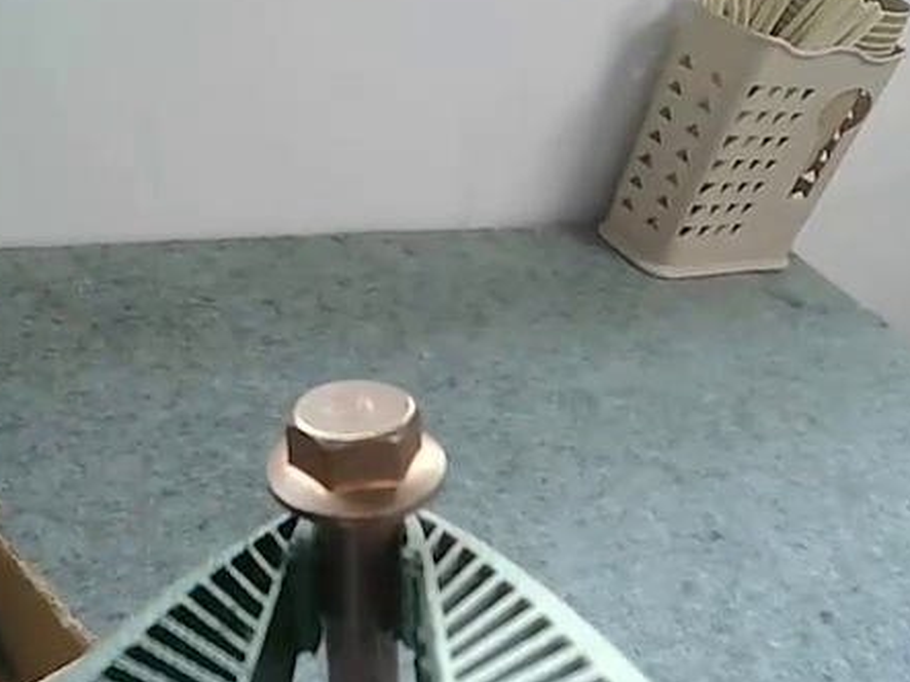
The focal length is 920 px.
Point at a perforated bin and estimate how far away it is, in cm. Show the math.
Location: (754, 120)
Edge pixels: (700, 274), (788, 46)
Span in the image = √((788 - 700)² + (274 - 46)²) = 244 px
Actual span ≈ 15.9 cm
Distance = focal length · actual span / span in the image = 920 · 15.9 / 244 = 60.0 cm
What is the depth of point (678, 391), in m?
0.520
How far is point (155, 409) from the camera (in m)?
0.392
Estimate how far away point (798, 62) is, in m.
0.573
